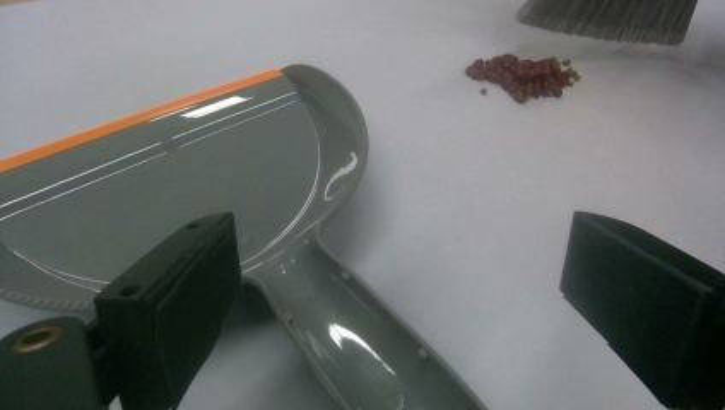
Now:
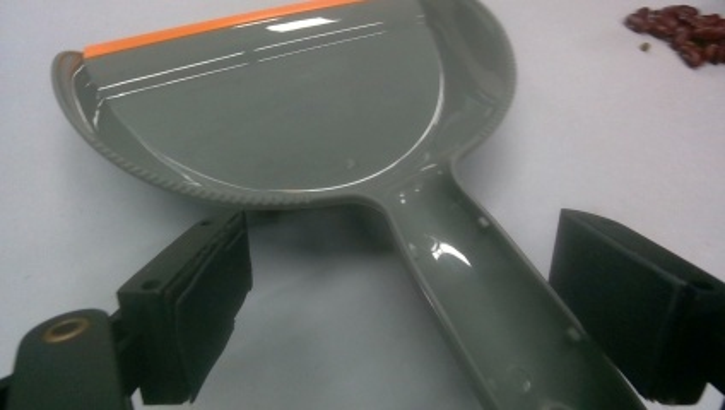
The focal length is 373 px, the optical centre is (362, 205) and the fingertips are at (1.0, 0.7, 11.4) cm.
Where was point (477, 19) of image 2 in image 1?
[340, 92]
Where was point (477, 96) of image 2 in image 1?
[345, 162]
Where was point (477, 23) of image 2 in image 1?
[340, 95]
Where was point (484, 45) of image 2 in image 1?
[346, 114]
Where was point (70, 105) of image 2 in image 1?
out of view
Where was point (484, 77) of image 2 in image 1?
[349, 143]
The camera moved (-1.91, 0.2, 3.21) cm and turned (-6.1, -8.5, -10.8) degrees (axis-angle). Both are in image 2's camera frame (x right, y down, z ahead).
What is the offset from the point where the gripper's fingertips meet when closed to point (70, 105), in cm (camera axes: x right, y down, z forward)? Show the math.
Same point in image 1: out of view, so can't triangulate
Estimated depth ≈ 14.6 cm
Right of the camera ≈ -11.6 cm
Down from the camera ≈ -4.0 cm
Offset = (right, down, depth) − fingertips = (-11.6, -4.0, 14.6) − (1.0, 0.7, 11.4) = (-12.6, -4.7, 3.2) cm
Between the fingers? no
